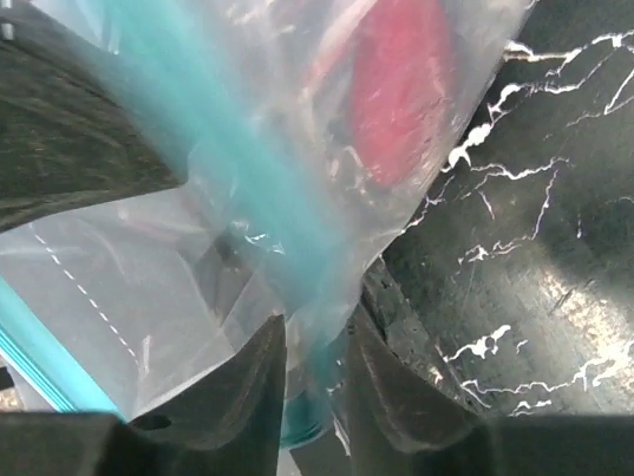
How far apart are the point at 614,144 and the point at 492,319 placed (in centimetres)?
10.7

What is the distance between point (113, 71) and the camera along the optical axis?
95 mm

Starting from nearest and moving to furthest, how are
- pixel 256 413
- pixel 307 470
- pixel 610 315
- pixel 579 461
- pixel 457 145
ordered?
pixel 579 461 → pixel 256 413 → pixel 610 315 → pixel 457 145 → pixel 307 470

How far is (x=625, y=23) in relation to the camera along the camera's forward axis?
234 mm

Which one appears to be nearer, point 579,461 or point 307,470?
point 579,461

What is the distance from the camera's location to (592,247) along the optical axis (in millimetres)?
249

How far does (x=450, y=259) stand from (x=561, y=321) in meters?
0.067

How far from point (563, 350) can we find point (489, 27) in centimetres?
17.0

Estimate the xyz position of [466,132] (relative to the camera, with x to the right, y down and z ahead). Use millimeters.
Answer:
(82, -57, 280)

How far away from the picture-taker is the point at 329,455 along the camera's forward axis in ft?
1.158

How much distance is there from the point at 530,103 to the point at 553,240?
0.070 metres

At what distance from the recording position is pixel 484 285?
11.10 inches

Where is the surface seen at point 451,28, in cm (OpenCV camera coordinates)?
(6.8, -10.6, 26.2)

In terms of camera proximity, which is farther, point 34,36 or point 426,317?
point 426,317

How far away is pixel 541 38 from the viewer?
0.255 m

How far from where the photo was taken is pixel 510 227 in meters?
0.271

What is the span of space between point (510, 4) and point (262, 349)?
0.760ft

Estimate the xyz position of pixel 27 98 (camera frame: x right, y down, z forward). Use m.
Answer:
(-0.045, -0.021, 0.080)

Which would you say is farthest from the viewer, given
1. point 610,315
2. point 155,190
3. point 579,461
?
point 610,315

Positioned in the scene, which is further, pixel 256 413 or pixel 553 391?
pixel 553 391

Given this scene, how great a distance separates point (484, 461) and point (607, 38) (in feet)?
0.865

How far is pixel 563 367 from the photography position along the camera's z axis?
26.1 cm

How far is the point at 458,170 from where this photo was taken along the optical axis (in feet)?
0.933
